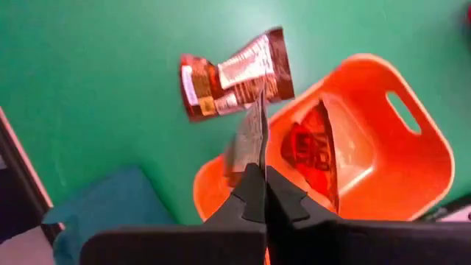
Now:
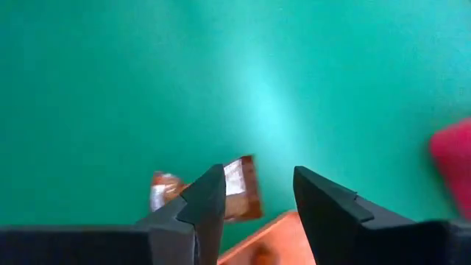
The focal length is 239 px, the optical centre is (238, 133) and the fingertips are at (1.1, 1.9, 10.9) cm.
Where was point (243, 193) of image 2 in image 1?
[274, 73]
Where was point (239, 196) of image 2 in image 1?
[270, 75]
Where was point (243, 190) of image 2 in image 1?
[274, 69]
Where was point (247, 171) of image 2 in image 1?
[276, 49]
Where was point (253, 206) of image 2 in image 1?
[284, 85]
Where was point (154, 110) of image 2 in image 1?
out of view
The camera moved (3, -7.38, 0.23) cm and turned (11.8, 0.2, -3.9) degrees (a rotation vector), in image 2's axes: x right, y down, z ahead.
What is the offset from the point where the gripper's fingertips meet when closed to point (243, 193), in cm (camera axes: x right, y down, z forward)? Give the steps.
Match in image 1: (274, 73)
Lens distortion: small
Without the rotation = (274, 73) rotated by (-11.8, -0.2, 3.9) degrees = (274, 126)
Shift in y = 126 - 193 = -67 px
Pixels from centre = 126 - 133 = -7 px
Depth = (focal length * move down - pixels from centre * move ahead) / shift = (239 * (-7.38) - (-7) * 0.23) / (-67) = (-1763.82 - (-1.61)) / (-67) = -1762.21 / (-67) = 26.3 cm
Right of the camera = (x - centre x) * depth / focal length = (243 - 238) * 26.3 / 239 = 0.6 cm
Down from the camera = (y - centre y) * depth / focal length = (193 - 133) * 26.3 / 239 = 6.6 cm
Offset = (right, down, depth) - fingertips = (0.6, 6.6, 26.3) - (1.1, 1.9, 10.9) = (-0.5, 4.7, 15.4) cm
If I closed now, would that point be between the fingertips? no
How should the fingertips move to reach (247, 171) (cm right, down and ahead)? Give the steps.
Match in image 1: (276, 49)
Lens distortion: small
Without the rotation = (276, 49) rotated by (-11.8, -0.2, 3.9) degrees = (277, 104)
Shift in y = 104 - 171 = -67 px
Pixels from centre = 104 - 133 = -29 px
Depth = (focal length * move down - pixels from centre * move ahead) / shift = (239 * (-7.38) - (-29) * 0.23) / (-67) = (-1763.82 - (-6.67)) / (-67) = -1757.15 / (-67) = 26.2 cm
Right of the camera = (x - centre x) * depth / focal length = (247 - 238) * 26.2 / 239 = 1.0 cm
Down from the camera = (y - centre y) * depth / focal length = (171 - 133) * 26.2 / 239 = 4.2 cm
Offset = (right, down, depth) - fingertips = (1.0, 4.2, 26.2) - (1.1, 1.9, 10.9) = (-0.1, 2.3, 15.3) cm
If I closed now, would that point be between the fingertips? no
